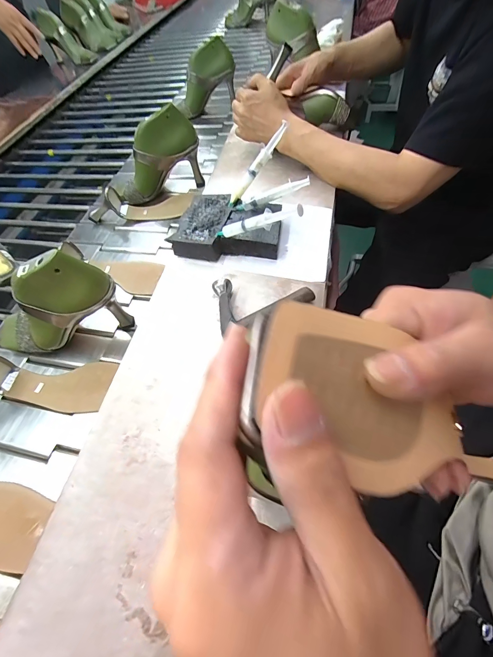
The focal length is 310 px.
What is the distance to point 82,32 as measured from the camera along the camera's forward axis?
1353 mm

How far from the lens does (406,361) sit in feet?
0.462

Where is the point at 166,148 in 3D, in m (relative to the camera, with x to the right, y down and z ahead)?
(-0.163, -0.369, 0.642)

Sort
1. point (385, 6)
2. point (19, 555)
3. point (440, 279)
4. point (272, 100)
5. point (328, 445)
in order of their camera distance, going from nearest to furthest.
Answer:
point (328, 445) → point (19, 555) → point (272, 100) → point (440, 279) → point (385, 6)

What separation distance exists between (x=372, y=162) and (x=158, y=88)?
3.252ft

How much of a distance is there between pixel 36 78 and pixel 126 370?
153.3cm

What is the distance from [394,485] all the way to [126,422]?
306 mm

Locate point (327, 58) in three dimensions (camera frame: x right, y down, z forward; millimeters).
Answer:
(162, -544, 631)

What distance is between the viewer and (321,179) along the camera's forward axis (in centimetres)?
58.8

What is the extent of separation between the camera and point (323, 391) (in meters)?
0.128

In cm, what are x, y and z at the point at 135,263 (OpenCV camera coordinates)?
(-21.0, -12.3, 59.2)

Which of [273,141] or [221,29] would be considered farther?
[221,29]

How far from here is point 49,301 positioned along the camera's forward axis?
411 mm

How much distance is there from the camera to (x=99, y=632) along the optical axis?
260 mm

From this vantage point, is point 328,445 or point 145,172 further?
point 145,172

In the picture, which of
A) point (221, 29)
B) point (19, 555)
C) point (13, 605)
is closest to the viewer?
point (13, 605)

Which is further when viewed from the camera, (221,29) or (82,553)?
(221,29)

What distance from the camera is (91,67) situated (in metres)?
1.282

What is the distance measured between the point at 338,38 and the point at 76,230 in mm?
1143

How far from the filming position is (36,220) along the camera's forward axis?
28.87 inches

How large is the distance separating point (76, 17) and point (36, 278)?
1.630 metres

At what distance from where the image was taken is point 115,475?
0.330m

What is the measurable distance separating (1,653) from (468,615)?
0.417 metres
